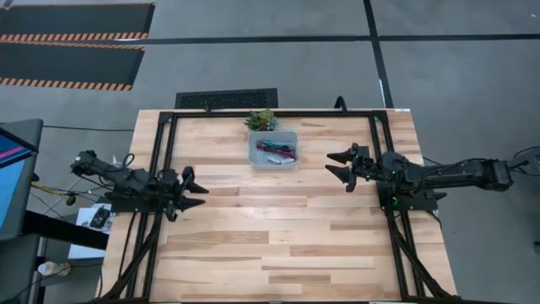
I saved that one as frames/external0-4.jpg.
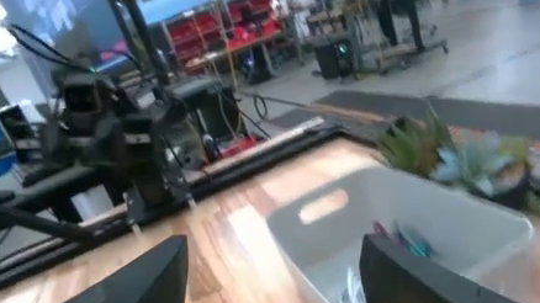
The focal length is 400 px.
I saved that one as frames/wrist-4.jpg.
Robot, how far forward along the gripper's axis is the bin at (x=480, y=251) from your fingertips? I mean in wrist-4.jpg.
About 7.0in
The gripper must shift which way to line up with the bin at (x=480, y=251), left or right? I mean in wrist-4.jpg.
Right
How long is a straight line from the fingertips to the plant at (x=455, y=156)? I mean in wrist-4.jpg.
About 12.2in
